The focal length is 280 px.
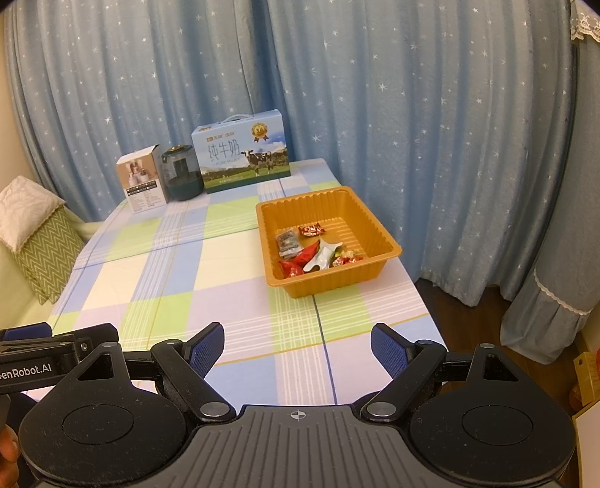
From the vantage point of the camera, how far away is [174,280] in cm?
55.2

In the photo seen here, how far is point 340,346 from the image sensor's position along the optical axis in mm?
388

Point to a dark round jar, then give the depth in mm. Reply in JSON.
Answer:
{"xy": [181, 173], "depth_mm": 829}

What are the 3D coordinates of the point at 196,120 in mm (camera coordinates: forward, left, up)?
(1042, 419, 509)

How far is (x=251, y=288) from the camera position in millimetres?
508

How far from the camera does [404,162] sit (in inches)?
39.55

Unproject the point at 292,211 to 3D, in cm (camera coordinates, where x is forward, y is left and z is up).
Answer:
(64.0, 1.6, 7.4)

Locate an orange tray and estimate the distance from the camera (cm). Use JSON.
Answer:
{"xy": [382, 230], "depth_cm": 49.3}

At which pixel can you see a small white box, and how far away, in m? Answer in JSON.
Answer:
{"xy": [142, 183], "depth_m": 0.811}

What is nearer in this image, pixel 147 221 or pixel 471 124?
pixel 147 221

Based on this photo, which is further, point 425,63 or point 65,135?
point 65,135

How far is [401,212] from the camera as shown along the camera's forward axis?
44.13 inches

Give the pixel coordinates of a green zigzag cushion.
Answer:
[48,243]

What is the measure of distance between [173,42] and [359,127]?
2.623ft

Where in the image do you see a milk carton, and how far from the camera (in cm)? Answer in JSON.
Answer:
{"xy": [241, 152], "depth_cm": 83.0}

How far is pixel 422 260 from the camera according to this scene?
1.35 metres

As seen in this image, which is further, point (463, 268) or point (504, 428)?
point (463, 268)

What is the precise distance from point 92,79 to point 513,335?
2.32 metres

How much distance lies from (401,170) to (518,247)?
29.35 inches

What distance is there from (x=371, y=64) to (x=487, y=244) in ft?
2.88

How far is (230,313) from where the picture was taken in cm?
46.4

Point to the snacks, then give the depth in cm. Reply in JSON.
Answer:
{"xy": [311, 251], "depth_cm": 52.7}

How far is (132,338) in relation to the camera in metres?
0.43
